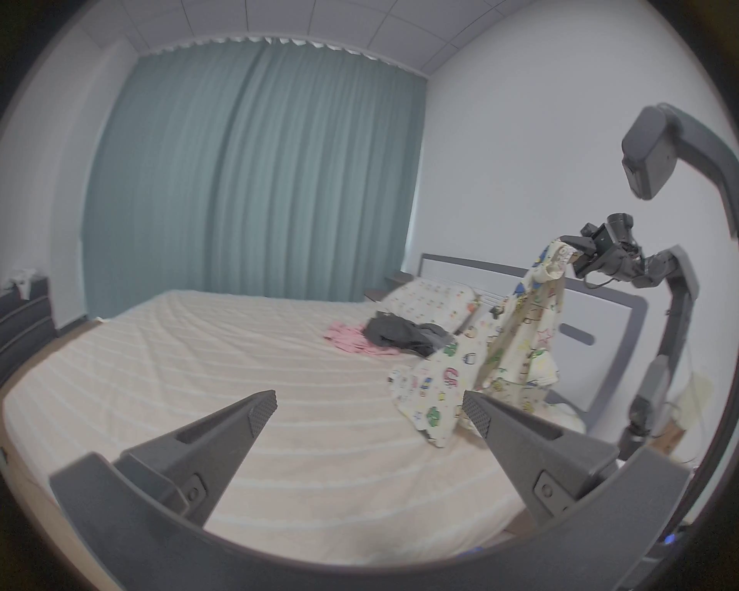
**Give me the direct distance from the spot at pixel <355, 289> to the spot at pixel <340, 284>. Answer in m. Just the number.**
0.17

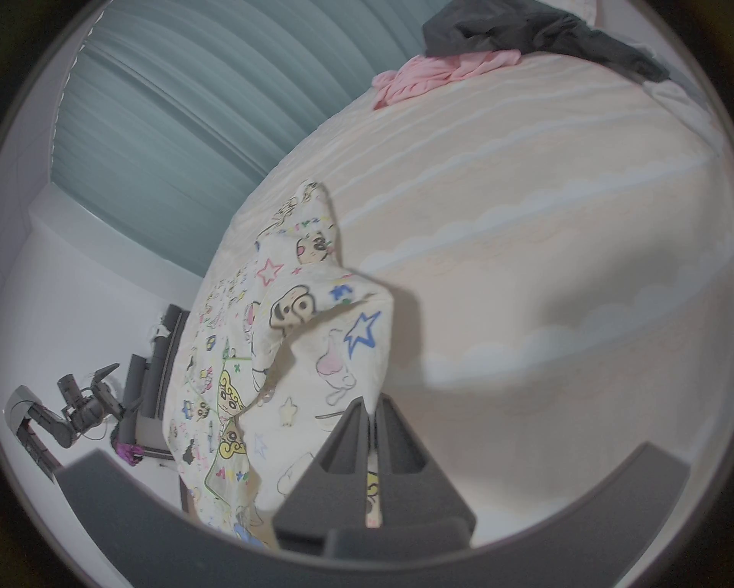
**Give me the direct distance from the spot at pixel <319, 324> to the spot at pixel <204, 362>. Answer in m. Just the number.**
0.31

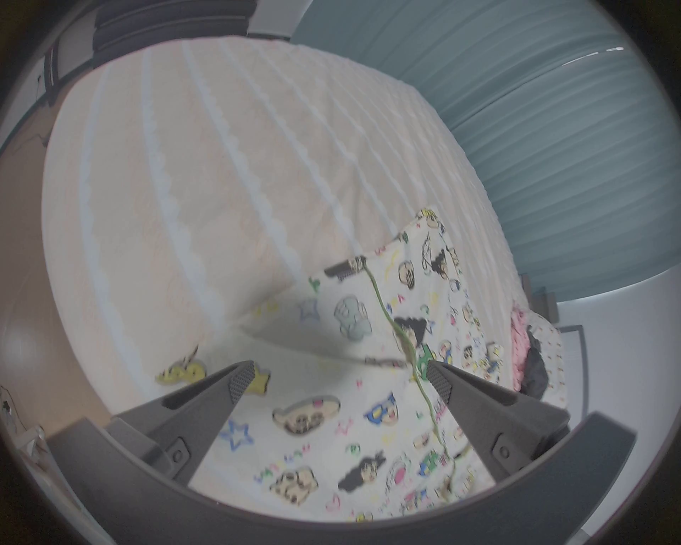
**Give me the direct distance from the spot at pixel <190, 338> to the spot at pixel <368, 350>. Answer in m. Just the number.**
0.16

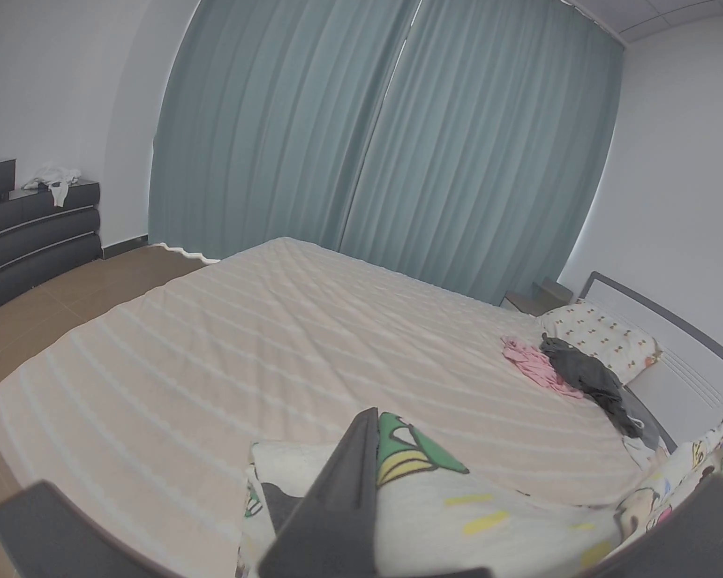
**Give me the direct distance from the spot at pixel <432, 392> to the spot at pixel <222, 353>. Answer in m. Just the number.**
0.50

